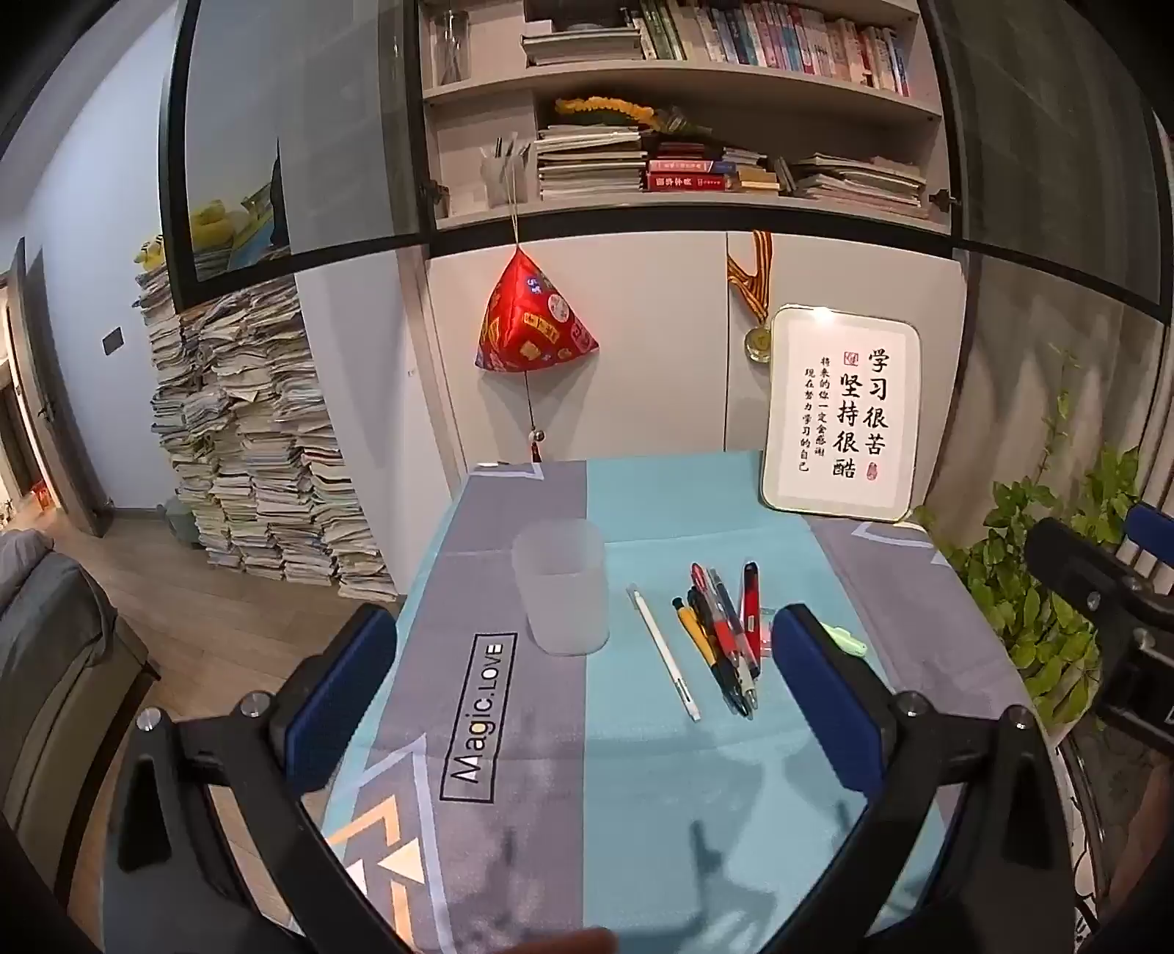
Vertical direction of the red ornament at (532,329) from the frosted plastic cup at (556,617) in the frame: up
the red ornament at (532,329) is the destination; in depth from the camera, the frosted plastic cup at (556,617) goes farther
In terms of distance from the viewer, the white pen at (642,607) is, compared with the red ornament at (532,329), closer.
Along the image's vertical axis, the red ornament at (532,329) is displaced from the white pen at (642,607) in this direction: up.
